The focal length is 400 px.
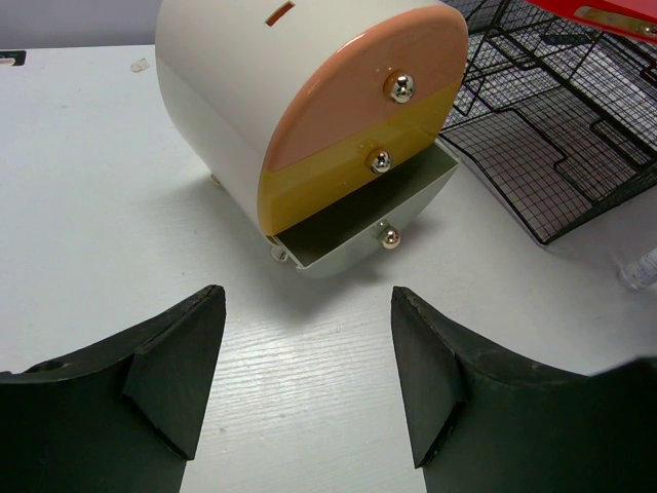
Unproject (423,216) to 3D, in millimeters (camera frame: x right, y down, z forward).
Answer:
(127, -42, 500)

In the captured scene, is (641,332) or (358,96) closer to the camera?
(358,96)

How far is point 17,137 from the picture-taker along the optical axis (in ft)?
1.612

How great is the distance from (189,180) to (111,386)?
446mm

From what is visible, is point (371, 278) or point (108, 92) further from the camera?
point (108, 92)

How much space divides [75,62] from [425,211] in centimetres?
53.4

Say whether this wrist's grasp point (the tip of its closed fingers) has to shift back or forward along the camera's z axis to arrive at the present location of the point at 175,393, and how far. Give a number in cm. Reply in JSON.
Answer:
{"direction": "back", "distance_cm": 4.8}

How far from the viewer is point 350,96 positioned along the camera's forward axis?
27.2 cm

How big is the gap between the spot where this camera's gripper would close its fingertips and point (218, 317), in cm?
3.3

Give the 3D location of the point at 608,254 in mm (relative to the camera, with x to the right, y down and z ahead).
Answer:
(362, 5, 502)

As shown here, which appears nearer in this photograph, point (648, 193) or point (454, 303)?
point (454, 303)

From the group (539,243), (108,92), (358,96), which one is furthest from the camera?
(108,92)

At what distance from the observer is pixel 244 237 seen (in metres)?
0.455

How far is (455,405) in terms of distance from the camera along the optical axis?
7.6cm

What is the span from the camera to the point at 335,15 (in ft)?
0.830

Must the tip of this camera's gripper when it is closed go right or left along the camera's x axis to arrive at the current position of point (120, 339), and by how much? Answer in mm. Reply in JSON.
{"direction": "left", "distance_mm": 42}

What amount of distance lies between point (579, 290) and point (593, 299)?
18mm

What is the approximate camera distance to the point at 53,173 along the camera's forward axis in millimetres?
470

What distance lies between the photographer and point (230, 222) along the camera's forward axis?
0.463 metres

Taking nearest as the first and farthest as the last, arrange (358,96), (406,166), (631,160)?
(358,96) < (406,166) < (631,160)

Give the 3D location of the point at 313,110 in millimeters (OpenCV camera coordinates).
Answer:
(-5, -91, 261)

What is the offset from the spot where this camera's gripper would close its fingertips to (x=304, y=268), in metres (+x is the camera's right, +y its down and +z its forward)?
(-0.008, -0.002, 0.186)

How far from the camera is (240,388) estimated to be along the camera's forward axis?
37.2 cm

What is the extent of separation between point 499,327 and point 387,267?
13.6cm

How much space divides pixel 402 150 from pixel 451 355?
0.327 meters

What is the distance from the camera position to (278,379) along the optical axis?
38.0 cm

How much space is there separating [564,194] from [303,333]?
15.99 inches
